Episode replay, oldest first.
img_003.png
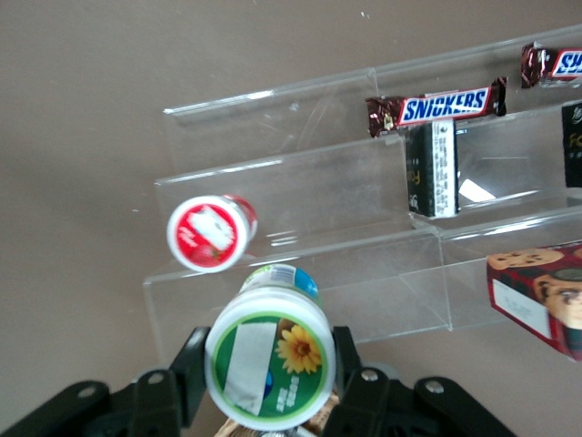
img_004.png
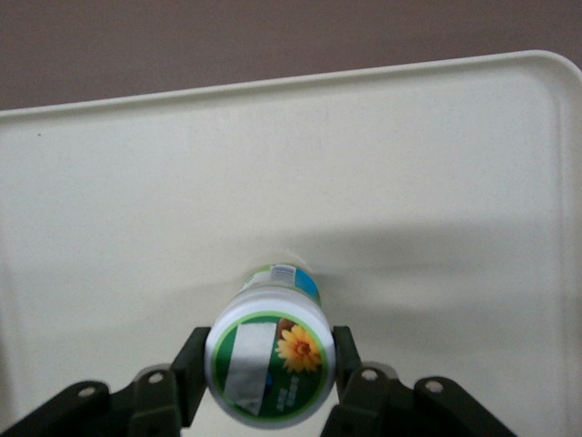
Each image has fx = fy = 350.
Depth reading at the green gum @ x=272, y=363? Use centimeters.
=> 13.1 cm
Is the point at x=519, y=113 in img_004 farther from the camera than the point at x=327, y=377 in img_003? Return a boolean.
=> true
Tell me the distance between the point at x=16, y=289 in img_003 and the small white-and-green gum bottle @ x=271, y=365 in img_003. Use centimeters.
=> 45.2 cm
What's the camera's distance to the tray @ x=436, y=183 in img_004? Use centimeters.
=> 21.6 cm
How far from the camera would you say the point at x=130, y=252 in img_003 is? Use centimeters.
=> 42.6 cm
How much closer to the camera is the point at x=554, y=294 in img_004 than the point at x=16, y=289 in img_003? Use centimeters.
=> 21.2 cm
